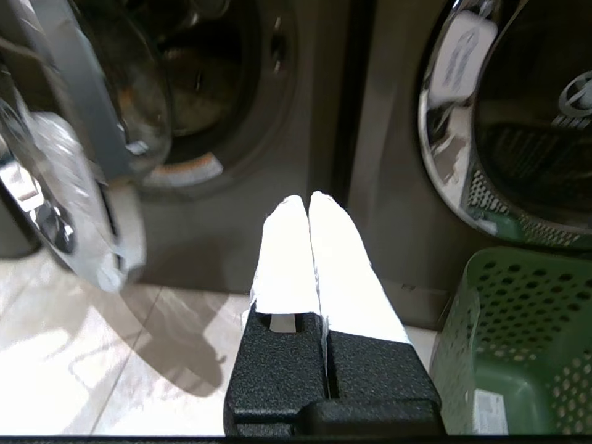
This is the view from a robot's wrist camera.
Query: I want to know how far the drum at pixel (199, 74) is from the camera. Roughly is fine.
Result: 59 cm.
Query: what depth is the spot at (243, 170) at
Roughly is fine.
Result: 69 cm.
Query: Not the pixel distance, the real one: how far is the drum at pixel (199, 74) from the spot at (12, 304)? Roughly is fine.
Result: 74 cm.
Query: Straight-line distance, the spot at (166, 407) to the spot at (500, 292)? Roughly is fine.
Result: 65 cm.
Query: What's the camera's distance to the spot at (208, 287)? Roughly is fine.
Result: 93 cm.
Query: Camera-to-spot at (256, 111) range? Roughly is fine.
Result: 63 cm.
